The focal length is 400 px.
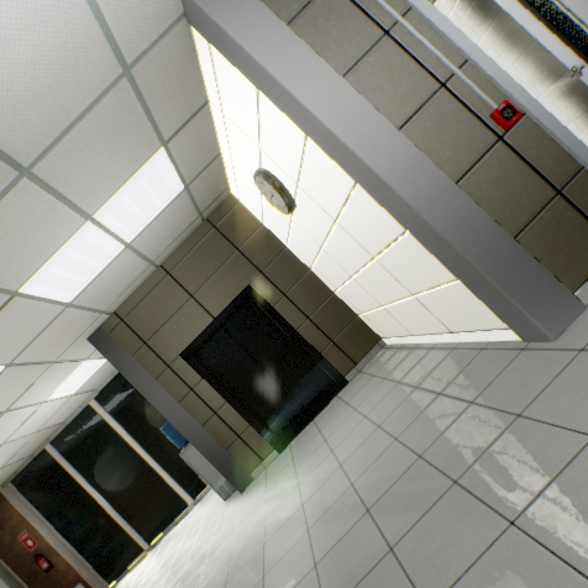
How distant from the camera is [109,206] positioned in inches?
150

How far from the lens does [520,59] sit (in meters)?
5.17

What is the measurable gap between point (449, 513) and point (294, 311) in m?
4.21

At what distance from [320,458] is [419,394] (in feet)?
4.43

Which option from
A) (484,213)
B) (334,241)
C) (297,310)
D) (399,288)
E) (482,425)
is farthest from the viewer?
(297,310)

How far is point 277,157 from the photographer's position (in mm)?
3734

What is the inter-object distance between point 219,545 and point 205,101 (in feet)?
15.9

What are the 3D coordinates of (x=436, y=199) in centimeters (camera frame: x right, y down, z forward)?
(88, -58, 262)

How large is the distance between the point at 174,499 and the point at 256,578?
613 cm

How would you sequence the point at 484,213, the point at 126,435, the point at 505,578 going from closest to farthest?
the point at 505,578
the point at 484,213
the point at 126,435

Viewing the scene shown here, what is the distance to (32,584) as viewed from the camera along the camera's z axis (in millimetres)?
7544

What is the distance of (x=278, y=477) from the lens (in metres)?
4.76

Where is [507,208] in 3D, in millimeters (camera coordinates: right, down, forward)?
(1334, -526, 2678)

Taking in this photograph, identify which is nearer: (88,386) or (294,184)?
(294,184)

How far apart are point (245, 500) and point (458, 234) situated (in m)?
4.37

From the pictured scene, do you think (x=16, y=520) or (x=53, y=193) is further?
(x=16, y=520)

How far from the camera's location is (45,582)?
298 inches

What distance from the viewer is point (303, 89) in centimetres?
267

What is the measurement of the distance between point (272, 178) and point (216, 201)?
6.75 ft

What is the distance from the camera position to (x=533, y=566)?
4.62 ft

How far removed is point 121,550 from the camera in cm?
793

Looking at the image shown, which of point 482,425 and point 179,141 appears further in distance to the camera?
point 179,141

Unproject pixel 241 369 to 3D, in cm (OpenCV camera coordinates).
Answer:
(-82, 119, 595)
